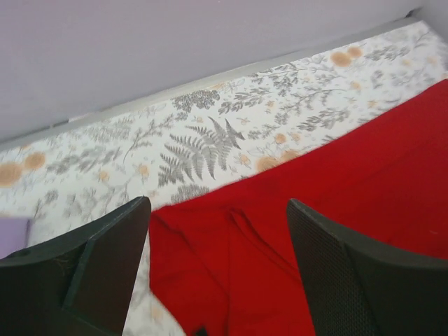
Q1. Robot, how far are your fingertips from the red cloth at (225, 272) (cm)?
A1. ~23.2 cm.

